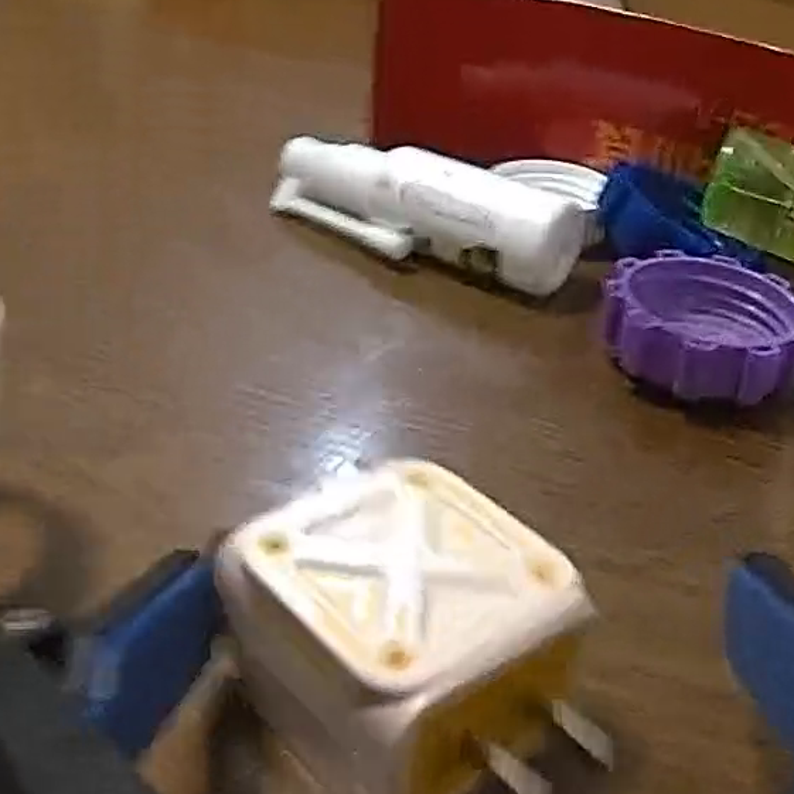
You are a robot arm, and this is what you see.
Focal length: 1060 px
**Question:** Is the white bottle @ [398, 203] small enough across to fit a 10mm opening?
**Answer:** no

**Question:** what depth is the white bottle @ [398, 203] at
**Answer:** 301mm

